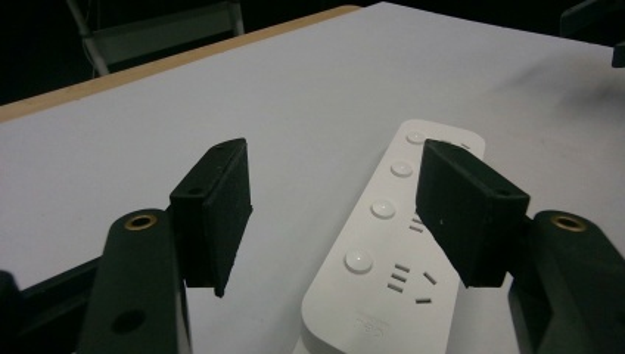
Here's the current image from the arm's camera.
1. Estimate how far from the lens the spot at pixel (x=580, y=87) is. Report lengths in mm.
385 mm
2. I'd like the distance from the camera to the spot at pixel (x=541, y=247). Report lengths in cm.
6.7 cm
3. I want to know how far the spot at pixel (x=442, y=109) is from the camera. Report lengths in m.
0.353 m
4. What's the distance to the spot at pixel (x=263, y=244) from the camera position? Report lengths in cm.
22.1 cm
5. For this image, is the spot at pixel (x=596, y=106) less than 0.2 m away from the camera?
no
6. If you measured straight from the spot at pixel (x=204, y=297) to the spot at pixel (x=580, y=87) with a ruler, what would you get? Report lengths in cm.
47.1 cm
